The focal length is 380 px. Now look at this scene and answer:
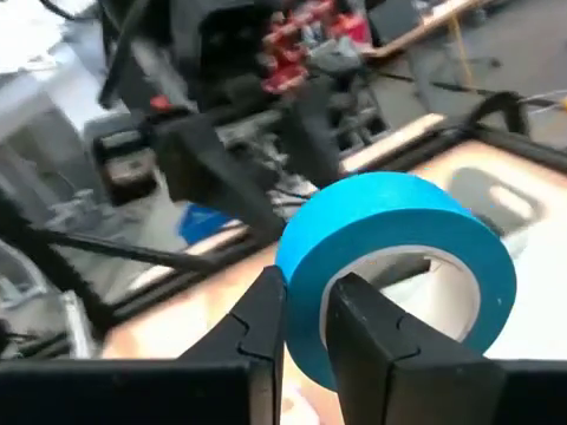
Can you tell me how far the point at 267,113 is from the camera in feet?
0.791

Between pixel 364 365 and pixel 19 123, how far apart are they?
4705mm

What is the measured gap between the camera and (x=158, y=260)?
2.166 feet

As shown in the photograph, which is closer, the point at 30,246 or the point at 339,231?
the point at 339,231

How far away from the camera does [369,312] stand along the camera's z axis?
7.5 cm

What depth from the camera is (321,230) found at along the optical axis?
0.309ft

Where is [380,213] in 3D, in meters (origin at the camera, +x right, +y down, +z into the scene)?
(0.023, 0.000, 0.091)

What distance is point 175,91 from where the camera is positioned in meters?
0.250

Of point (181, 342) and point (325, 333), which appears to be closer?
point (325, 333)

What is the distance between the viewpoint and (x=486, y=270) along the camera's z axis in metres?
0.101

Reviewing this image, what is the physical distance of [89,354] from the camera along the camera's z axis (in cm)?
62.2

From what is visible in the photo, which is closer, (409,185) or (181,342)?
(409,185)

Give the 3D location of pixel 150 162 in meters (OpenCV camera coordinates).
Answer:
(-0.076, -0.029, 0.214)

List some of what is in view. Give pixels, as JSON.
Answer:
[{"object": "blue tape roll", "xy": [405, 253]}]

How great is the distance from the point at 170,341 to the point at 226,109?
0.457m

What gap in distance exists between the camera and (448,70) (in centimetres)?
351.6

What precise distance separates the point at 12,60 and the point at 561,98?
4635mm
